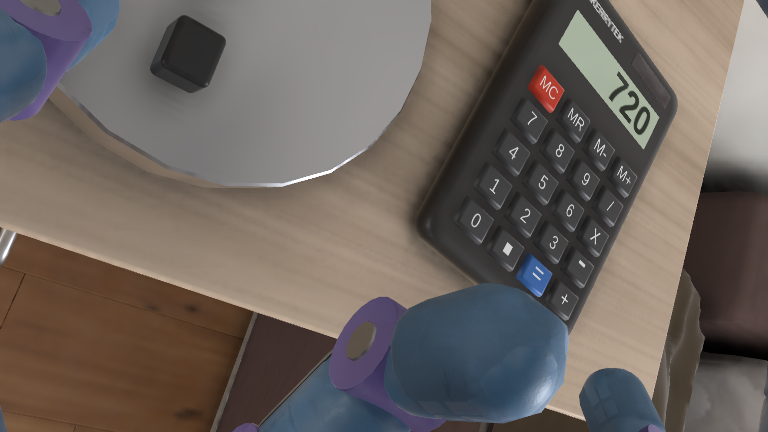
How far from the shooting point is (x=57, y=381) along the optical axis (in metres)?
0.961

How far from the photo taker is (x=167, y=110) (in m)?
0.180

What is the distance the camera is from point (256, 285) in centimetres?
22.0

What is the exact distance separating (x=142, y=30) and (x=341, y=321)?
12.1cm

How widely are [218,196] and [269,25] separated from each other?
0.189ft

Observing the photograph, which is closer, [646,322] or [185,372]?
[646,322]

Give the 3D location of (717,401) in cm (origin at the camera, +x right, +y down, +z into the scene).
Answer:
(36.6, 20.4, 70.3)

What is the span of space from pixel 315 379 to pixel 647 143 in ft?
0.815

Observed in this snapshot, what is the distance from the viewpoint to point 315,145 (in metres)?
0.207

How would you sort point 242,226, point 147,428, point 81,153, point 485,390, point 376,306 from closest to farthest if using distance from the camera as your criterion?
point 485,390
point 376,306
point 81,153
point 242,226
point 147,428

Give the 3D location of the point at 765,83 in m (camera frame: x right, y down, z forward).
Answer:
(0.336, -0.117, 0.564)

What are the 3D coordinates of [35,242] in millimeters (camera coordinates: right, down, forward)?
(-513, 39, 941)

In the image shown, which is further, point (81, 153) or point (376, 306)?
point (81, 153)

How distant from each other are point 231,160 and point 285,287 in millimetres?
55

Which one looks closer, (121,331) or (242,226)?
(242,226)

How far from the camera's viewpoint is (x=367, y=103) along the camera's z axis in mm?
218

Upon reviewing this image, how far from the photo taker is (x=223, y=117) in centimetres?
18.9

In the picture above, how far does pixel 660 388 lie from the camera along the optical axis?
0.577 meters

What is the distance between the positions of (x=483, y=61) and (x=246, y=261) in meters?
0.136

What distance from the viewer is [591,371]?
32.2 centimetres

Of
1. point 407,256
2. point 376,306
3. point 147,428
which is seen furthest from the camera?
point 147,428

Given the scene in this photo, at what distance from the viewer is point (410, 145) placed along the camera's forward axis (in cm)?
25.6

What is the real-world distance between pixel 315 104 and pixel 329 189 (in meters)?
0.039
